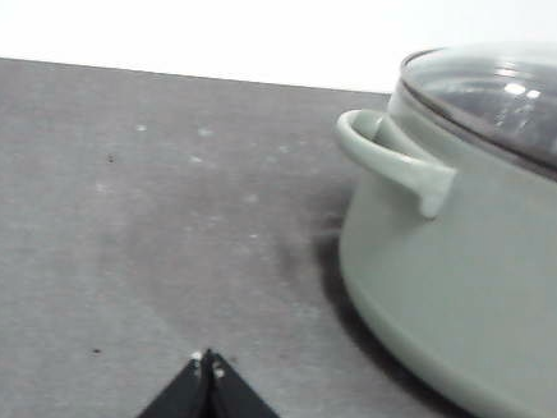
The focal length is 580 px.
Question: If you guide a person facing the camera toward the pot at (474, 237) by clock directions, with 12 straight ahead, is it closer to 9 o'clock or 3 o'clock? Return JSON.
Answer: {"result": "9 o'clock"}

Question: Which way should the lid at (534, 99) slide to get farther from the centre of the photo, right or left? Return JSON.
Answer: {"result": "right"}

